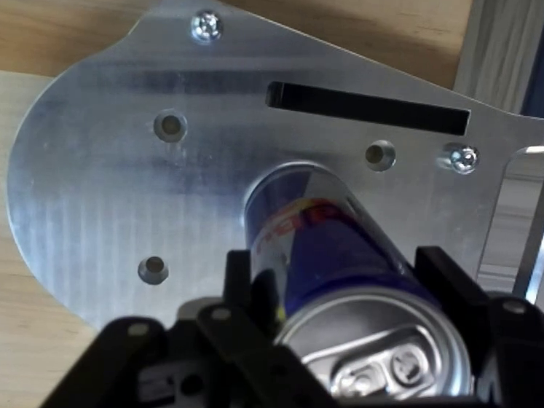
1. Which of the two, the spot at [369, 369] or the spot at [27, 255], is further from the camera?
The spot at [27, 255], by depth.
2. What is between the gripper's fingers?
A blue and silver drink can.
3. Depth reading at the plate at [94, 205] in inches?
Around 9.6 in.
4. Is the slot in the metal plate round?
No, it's long and narrow.
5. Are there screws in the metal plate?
Yes, there are.
